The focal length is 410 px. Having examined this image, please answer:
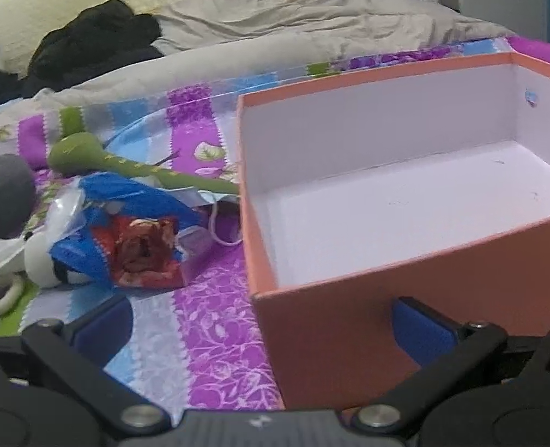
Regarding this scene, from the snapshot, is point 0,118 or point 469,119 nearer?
point 469,119

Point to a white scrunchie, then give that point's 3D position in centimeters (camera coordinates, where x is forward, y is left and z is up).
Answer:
(1, 294), at (39.3, 32.0, -8.7)

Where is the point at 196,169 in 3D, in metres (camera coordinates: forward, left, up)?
(0.533, 0.105, 0.072)

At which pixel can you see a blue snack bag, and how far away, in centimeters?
(130, 241), 32.9 centimeters

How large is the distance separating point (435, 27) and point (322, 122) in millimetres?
551

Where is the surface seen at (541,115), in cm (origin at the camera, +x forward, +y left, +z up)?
(38.5, -31.2, 12.1)

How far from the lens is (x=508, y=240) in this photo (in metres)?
0.141

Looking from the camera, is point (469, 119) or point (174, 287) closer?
point (174, 287)

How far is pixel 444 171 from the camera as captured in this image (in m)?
0.426

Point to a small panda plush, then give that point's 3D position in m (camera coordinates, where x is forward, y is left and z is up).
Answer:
(43,266), at (0.366, 0.236, -0.046)

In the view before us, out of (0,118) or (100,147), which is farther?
(0,118)

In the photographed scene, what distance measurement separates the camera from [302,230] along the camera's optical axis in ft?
1.265

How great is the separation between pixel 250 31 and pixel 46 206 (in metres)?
0.742

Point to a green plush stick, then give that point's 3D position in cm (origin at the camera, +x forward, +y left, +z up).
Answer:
(125, 162), at (54.4, 21.2, 8.5)

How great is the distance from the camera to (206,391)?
9.90 inches

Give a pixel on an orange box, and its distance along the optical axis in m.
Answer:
[463,258], 0.143 m

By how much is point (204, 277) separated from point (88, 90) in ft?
2.098

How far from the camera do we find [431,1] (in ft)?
3.596

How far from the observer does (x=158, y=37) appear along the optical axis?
3.509ft

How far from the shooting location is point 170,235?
0.351 m

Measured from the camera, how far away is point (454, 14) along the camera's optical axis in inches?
37.58

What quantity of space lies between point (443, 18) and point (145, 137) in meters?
0.706
